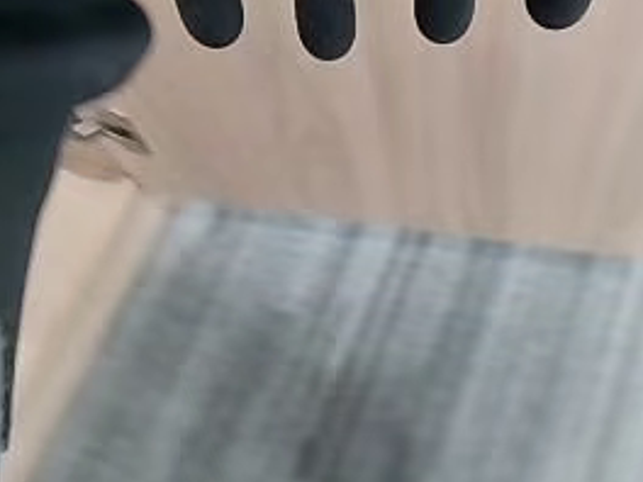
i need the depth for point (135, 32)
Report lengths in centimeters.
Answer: 6.1 centimeters
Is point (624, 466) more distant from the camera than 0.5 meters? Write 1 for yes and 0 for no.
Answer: 1
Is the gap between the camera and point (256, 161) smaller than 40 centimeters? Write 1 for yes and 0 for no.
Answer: 0
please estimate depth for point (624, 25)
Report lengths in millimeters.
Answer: 336 millimeters
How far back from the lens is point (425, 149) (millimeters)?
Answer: 491 millimeters
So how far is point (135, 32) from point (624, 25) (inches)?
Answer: 12.6 inches
